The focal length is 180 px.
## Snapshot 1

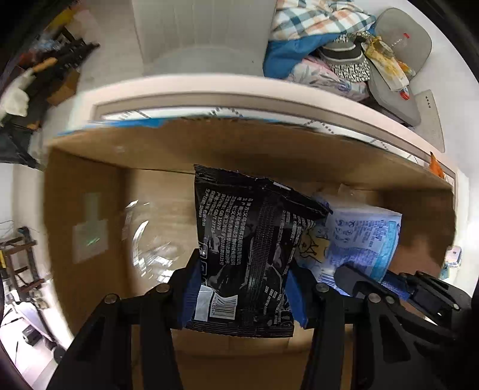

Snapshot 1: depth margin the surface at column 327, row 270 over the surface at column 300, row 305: 53 mm
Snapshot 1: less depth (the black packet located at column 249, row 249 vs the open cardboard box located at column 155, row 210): the black packet
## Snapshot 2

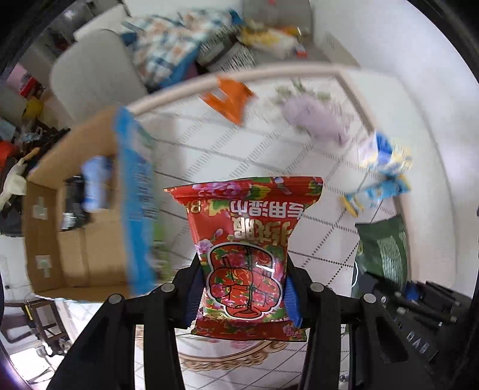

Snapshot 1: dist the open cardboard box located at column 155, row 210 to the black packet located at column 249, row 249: 122 mm
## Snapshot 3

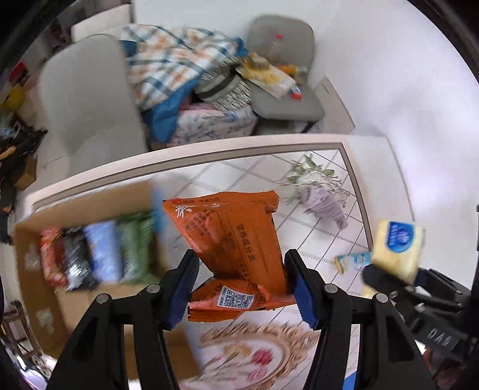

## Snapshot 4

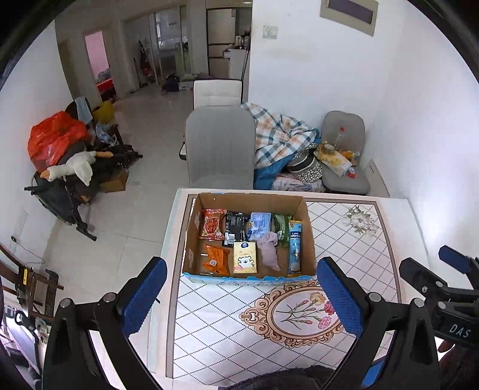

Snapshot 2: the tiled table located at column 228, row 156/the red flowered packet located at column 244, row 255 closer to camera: the red flowered packet
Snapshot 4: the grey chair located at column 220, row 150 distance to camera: 983 mm
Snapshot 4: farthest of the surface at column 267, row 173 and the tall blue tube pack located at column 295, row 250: the surface at column 267, row 173
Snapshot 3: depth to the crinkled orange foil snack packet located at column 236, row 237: 96 mm
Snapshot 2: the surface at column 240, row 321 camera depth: 98 mm
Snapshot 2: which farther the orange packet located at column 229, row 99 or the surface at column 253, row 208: the orange packet located at column 229, row 99
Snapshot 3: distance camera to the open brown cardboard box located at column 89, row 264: 228 mm
